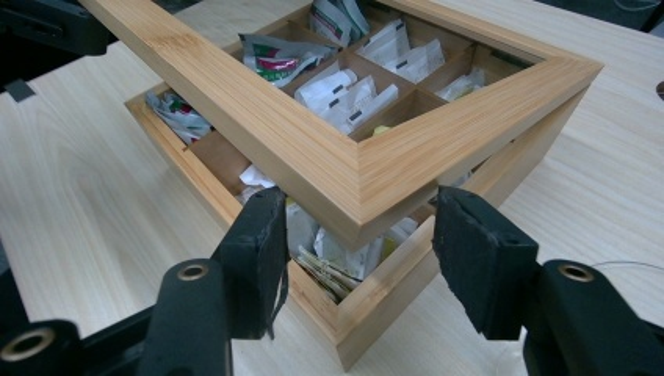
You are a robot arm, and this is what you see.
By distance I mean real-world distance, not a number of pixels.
the spot at pixel x=354, y=206 distance from the spot at pixel x=472, y=32 ... 227 millimetres
greater camera distance (the spot at pixel x=522, y=304, the spot at pixel x=472, y=32) ... the spot at pixel x=472, y=32
camera depth of the spot at pixel x=658, y=101 ... 308 millimetres
farther from camera (the spot at pixel x=354, y=206 vs the spot at pixel x=158, y=88) ... the spot at pixel x=158, y=88
